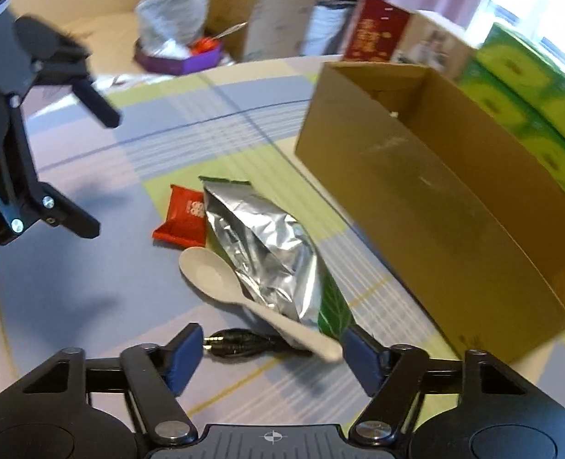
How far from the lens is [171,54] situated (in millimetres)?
932

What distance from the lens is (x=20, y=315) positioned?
20.6 centimetres

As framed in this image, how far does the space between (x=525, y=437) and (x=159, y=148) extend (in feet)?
1.27

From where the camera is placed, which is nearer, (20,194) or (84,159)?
(20,194)

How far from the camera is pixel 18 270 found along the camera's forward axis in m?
0.23

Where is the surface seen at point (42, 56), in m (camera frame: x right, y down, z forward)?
(-0.145, -0.109, 0.154)

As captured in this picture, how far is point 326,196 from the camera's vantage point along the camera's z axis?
37.9cm

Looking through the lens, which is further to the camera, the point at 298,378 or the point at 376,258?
the point at 376,258

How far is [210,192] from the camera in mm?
273

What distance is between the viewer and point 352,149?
345 millimetres

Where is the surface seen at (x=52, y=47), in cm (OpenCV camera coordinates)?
(-14.7, -12.2, 16.3)

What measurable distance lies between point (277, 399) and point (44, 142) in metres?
0.37

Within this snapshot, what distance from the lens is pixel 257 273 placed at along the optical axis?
0.26 meters

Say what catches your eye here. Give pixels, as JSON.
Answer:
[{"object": "cable", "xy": [246, 342]}]

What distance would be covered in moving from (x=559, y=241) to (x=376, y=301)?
11.08 inches

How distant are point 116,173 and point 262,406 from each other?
0.859 feet

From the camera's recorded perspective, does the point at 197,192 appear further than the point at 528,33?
No

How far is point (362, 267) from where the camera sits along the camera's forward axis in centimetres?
32.9
